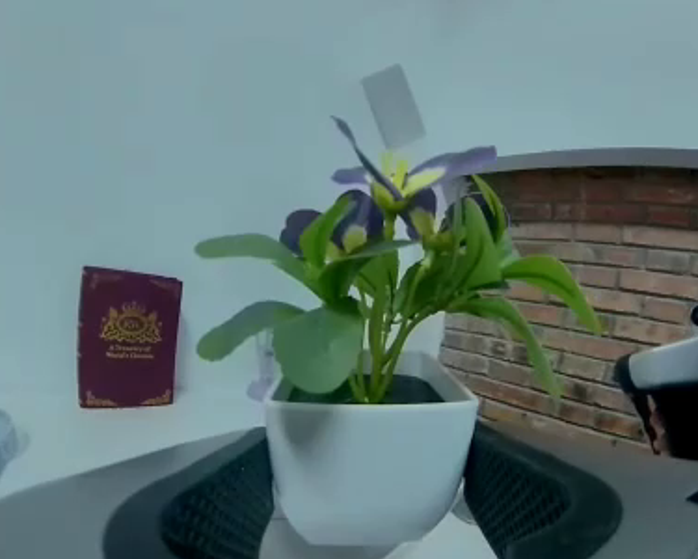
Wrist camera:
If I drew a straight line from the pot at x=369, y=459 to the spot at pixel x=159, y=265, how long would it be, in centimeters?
They're about 52 centimeters apart.
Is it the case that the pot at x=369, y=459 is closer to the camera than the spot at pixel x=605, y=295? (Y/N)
Y
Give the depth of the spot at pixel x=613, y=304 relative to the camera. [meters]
About 0.52 meters.
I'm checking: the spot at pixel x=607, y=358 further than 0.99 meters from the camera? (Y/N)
N
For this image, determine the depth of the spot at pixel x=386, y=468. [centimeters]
7 centimeters, roughly.
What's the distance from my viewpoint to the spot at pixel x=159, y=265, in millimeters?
Its depth is about 449 millimeters.
